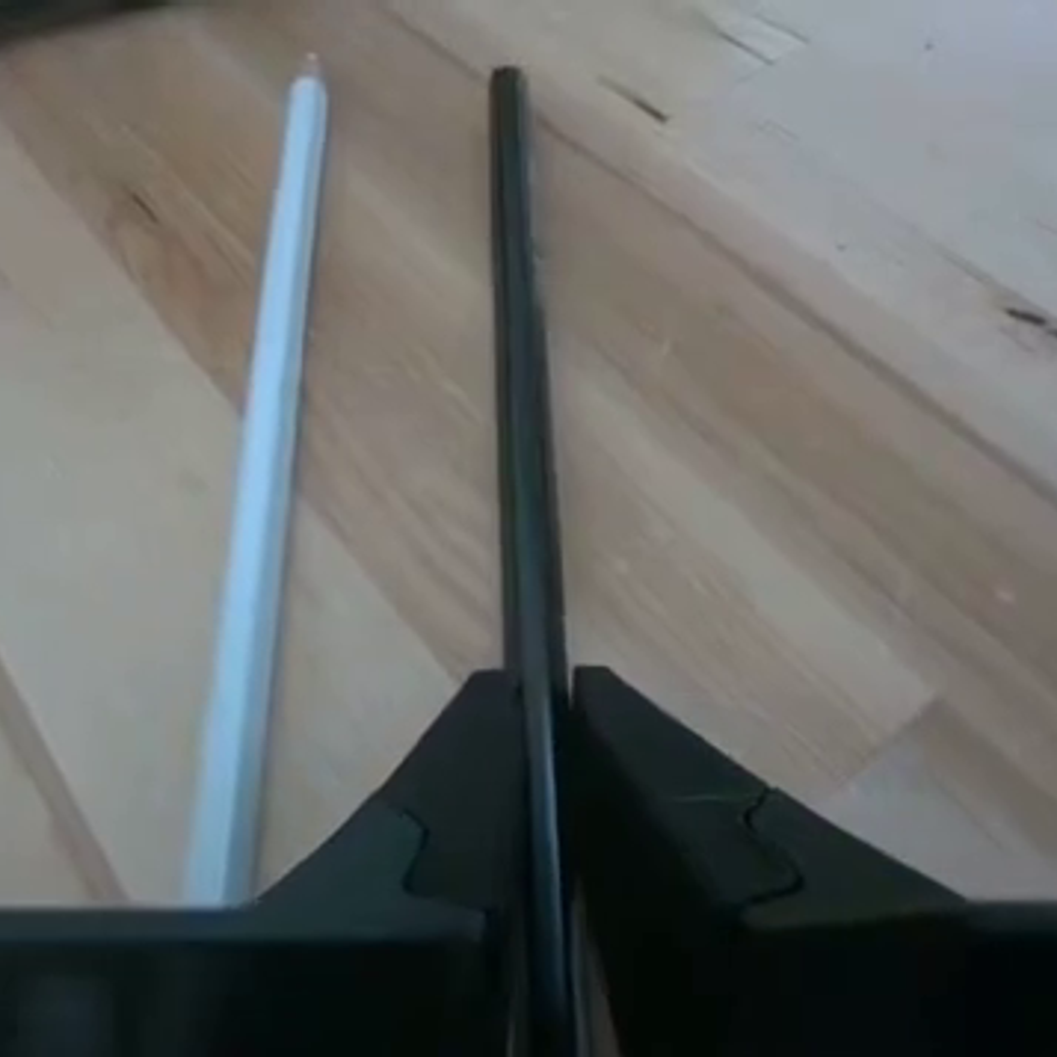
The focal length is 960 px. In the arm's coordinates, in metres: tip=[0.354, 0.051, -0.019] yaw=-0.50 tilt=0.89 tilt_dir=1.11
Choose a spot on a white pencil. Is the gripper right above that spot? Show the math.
White pencil: pixel (223, 842)
Spot straight below the gripper: (538, 713)
Gap right in the picture ~ -0.035 m
Gap up in the picture ~ -0.016 m
Picture right, in the arm's axes = (cos(yaw), sin(yaw)) = (cos(-0.50), sin(-0.50)) = (0.878, -0.479)
Picture up, in the arm's axes = (-sin(yaw), cos(yaw)) = (0.479, 0.878)
Move = gap right * picture right + gap up * picture up = -0.035 * (0.878, -0.479) + (-0.016) * (0.479, 0.878) = (-0.038, 0.003) m
Target = tip + move = (0.354, 0.051) + (-0.038, 0.003) = (0.316, 0.054) m
Distance to move = sqrt((-0.038)**2 + 0.003**2) = 0.038 m
Lined up (within 0.02 m)? 0.038 >= 0.02, so no
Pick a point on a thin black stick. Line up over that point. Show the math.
Thin black stick: pixel (525, 457)
Spot straight below the gripper: (538, 713)
Gap right in the picture ~ 0.000 m
Gap up in the picture ~ 0.035 m
Picture right, in the arm's axes = (cos(yaw), sin(yaw)) = (cos(-0.50), sin(-0.50)) = (0.878, -0.479)
Picture up, in the arm's axes = (-sin(yaw), cos(yaw)) = (0.479, 0.878)
Move = gap right * picture right + gap up * picture up = 0.000 * (0.878, -0.479) + 0.035 * (0.479, 0.878) = (0.017, 0.031) m
Target = tip + move = (0.354, 0.051) + (0.017, 0.031) = (0.371, 0.082) m
Distance to move = sqrt(0.017**2 + 0.031**2) = 0.035 m
Lined up already (within 0.02 m)? 0.035 >= 0.02, so no
